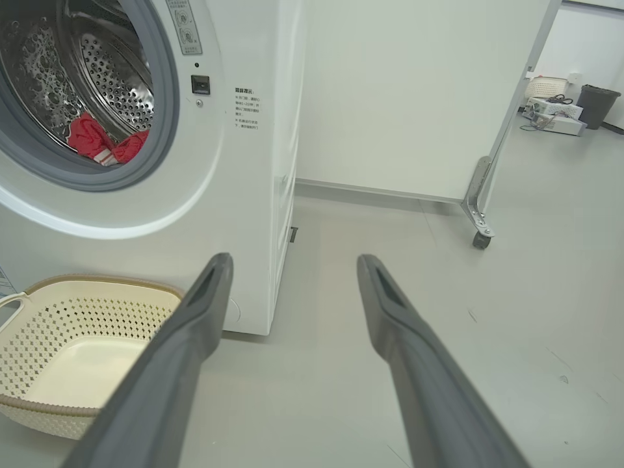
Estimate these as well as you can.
Query: nearer the camera? the spot at 220,67 or the spot at 561,258
Result: The spot at 220,67 is closer to the camera.
Query: Say how far the spot at 588,449 is from the spot at 585,67. Use millimeters.
Result: I'd say 3064 mm.
Query: Estimate the camera's range to the spot at 251,231. Use millimeters.
Result: It's roughly 439 mm from the lens.
Query: What's the length of the vector from the spot at 216,117 to the spot at 561,258, in millimeters?
Result: Estimated: 1026 mm.
